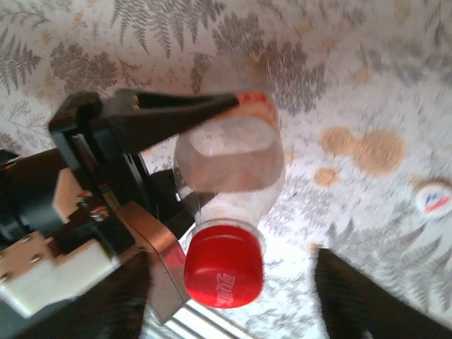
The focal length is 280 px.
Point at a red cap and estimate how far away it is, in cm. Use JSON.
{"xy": [223, 272], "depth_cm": 9.3}
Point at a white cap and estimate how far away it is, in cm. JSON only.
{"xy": [433, 194], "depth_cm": 25.2}
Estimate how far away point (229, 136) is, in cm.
14.5
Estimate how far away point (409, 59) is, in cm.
25.5
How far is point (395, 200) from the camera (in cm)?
27.3
